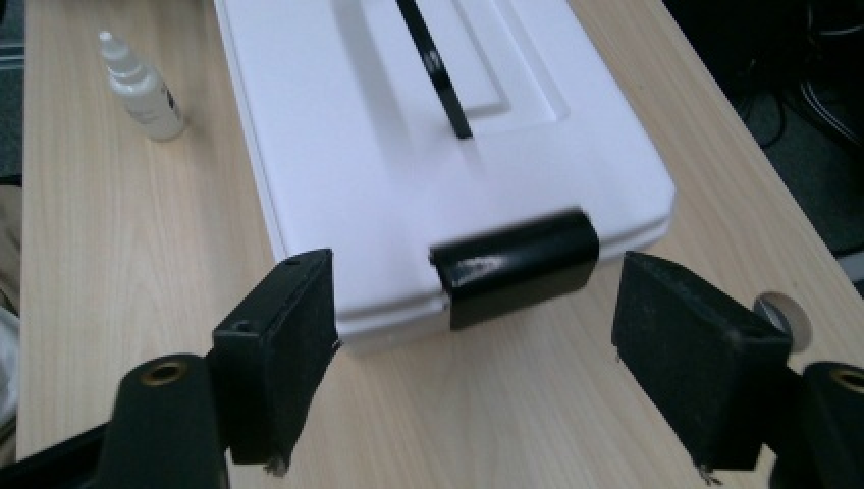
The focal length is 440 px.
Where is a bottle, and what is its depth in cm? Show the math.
Pixel: (139, 86)
Opposite edges: (100, 34), (175, 135)
Apparent size = √((175 - 100)² + (135 - 34)²) = 126 px
True size ≈ 8.1 cm
Distance = focal length × true size / apparent size = 440 × 8.1 / 126 = 28.3 cm
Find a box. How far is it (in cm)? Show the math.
Pixel: (378, 123)
Opposite edges: (255, 176), (617, 89)
Apparent size = √((617 - 255)² + (176 - 89)²) = 372 px
True size ≈ 17.7 cm
Distance = focal length × true size / apparent size = 440 × 17.7 / 372 = 20.9 cm
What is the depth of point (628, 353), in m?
0.095
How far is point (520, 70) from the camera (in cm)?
22.4
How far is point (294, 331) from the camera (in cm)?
7.6
